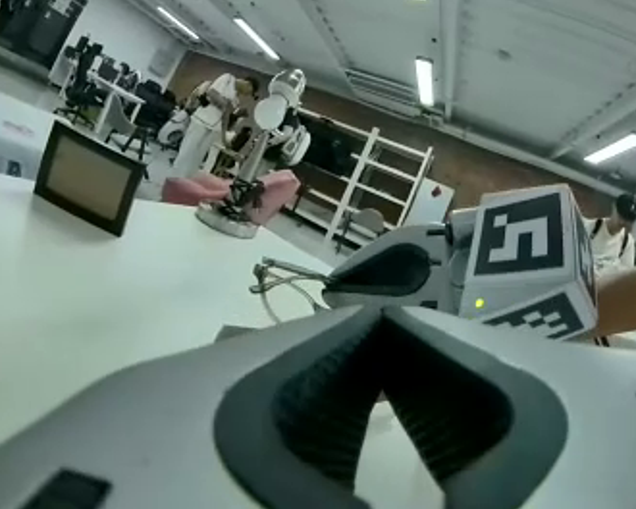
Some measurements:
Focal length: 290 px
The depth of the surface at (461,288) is 0.18 m.
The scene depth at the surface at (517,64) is 2.10 m.
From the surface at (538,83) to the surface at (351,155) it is 2.86 m.
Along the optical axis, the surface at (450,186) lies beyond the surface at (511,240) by 3.88 m.
